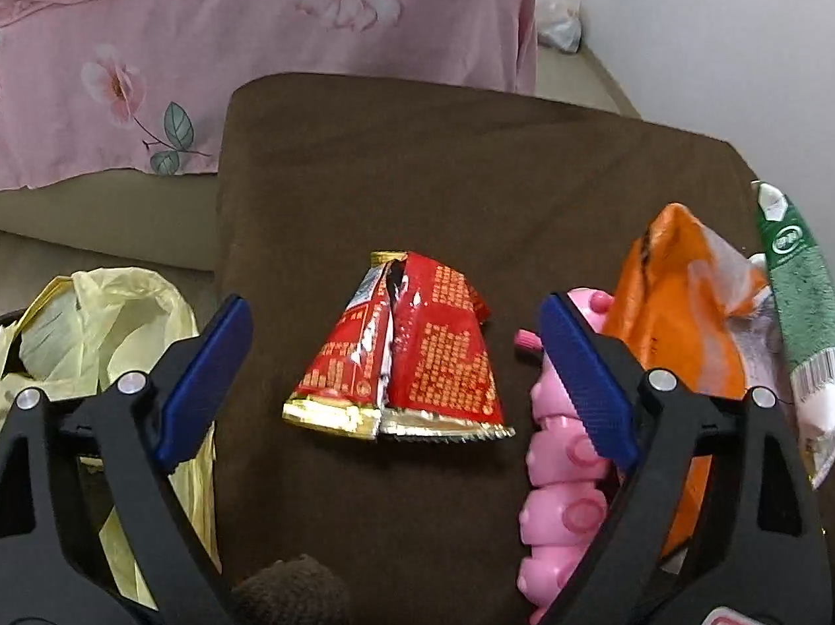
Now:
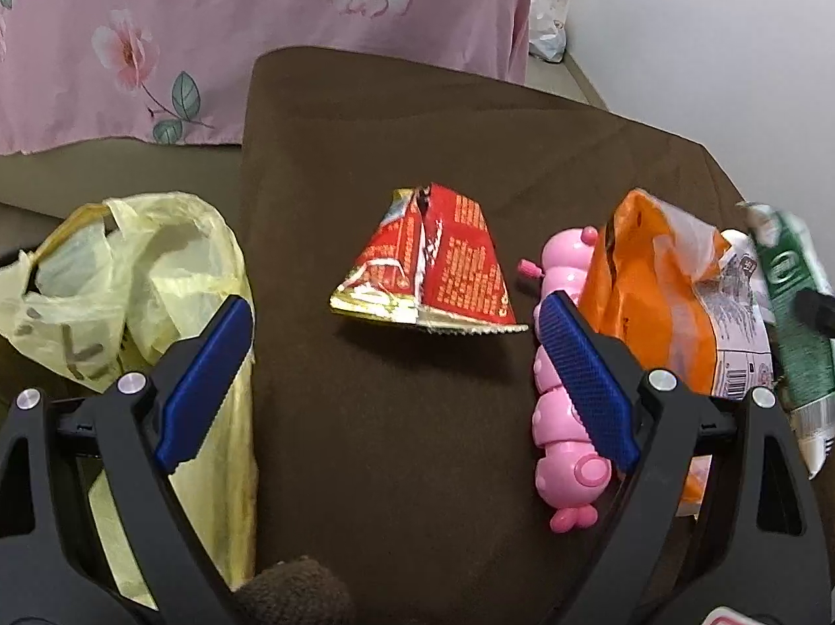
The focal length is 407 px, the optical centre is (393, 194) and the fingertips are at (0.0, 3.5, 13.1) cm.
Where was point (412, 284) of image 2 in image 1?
[374, 391]
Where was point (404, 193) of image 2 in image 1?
[380, 260]
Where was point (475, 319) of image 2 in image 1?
[455, 418]
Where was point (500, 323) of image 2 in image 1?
[484, 422]
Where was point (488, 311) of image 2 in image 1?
[471, 408]
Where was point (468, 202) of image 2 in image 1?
[451, 274]
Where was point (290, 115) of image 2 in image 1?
[263, 162]
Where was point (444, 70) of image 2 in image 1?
[442, 86]
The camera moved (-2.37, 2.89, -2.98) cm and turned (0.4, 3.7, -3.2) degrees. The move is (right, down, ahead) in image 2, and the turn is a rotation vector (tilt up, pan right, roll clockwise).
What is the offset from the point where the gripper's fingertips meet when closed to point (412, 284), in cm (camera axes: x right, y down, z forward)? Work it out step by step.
Match in image 1: (374, 391)
Lens distortion: too large to triangulate
Depth by eye ≈ 14.6 cm
Right of the camera = (x - centre x) · depth / focal length = (412 - 393) · 14.6 / 407 = 0.7 cm
Down from the camera = (y - centre y) · depth / focal length = (284 - 194) · 14.6 / 407 = 3.2 cm
Offset = (right, down, depth) - fingertips = (0.7, 3.2, 14.6) - (0.0, 3.5, 13.1) = (0.7, -0.3, 1.5) cm
Between the fingers? no
